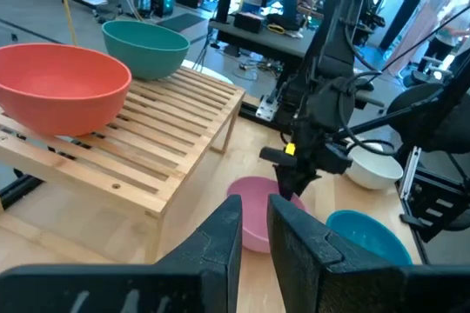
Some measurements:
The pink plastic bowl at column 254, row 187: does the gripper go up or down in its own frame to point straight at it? Down
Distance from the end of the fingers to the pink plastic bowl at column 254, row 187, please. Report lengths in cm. 42.2 centimetres
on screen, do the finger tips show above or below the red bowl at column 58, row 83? Below
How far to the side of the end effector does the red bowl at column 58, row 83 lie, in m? Left 0.239 metres
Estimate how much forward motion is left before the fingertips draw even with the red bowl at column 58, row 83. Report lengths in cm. 28.5 centimetres
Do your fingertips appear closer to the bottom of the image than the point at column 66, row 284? No
